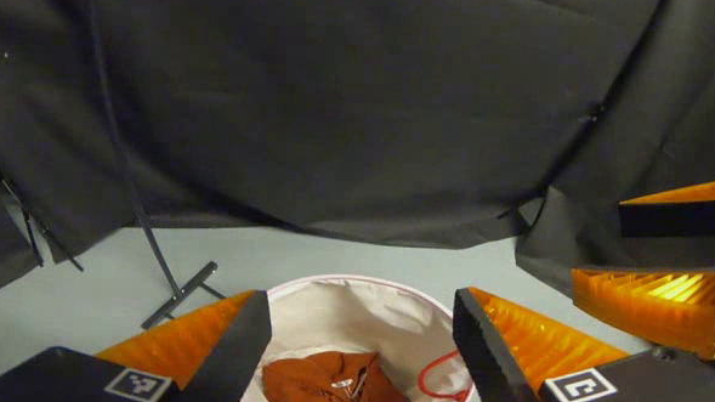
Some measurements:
Q1. Which one is closer to the lens, the round white fabric laundry hamper @ <317, 300> or pixel <482, 248>, in this image? Return JSON.
A1. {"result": "round white fabric laundry hamper @ <317, 300>"}

Q2. From where this photo was taken, how far away is the crumpled rust-orange knit garment @ <317, 388> in millimetres? Return JSON.
A2. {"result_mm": 726}

Q3. Estimate depth: pixel <596, 132>. (in millimetres) Return JSON.
A3. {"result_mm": 988}

